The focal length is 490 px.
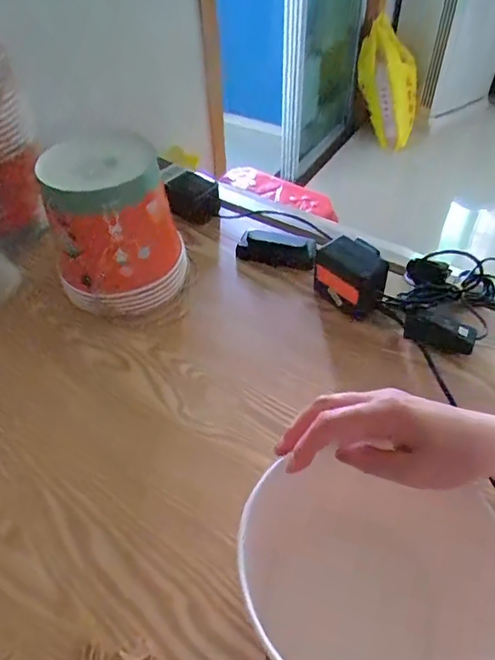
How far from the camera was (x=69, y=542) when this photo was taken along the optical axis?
0.446 metres

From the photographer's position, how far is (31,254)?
0.654 meters

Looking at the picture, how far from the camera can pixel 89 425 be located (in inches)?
20.67

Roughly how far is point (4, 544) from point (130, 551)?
0.118 m

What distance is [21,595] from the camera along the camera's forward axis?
41.8 centimetres

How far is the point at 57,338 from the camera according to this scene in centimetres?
59.2

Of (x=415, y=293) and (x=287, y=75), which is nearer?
(x=415, y=293)

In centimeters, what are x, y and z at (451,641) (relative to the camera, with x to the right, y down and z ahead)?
(16.2, 24.8, 39.4)

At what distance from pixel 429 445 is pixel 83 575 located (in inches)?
12.29

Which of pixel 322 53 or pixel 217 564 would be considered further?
pixel 322 53

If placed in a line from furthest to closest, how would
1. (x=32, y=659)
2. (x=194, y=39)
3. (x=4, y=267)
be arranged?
1. (x=194, y=39)
2. (x=4, y=267)
3. (x=32, y=659)

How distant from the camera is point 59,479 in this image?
19.29 inches

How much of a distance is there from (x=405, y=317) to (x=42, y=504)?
0.432 m

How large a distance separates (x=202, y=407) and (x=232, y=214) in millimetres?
331

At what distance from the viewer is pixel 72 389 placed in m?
0.552

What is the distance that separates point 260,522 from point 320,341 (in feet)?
0.799

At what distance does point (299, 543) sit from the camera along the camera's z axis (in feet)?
1.418

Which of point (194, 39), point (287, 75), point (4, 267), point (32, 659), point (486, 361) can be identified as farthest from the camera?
point (287, 75)

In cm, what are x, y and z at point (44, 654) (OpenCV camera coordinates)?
(-15.7, 25.1, 38.3)

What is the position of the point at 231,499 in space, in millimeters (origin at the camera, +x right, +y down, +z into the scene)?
(-15, 159, 464)

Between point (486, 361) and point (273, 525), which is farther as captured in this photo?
point (486, 361)

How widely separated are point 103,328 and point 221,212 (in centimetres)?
26.7

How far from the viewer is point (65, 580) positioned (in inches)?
16.71
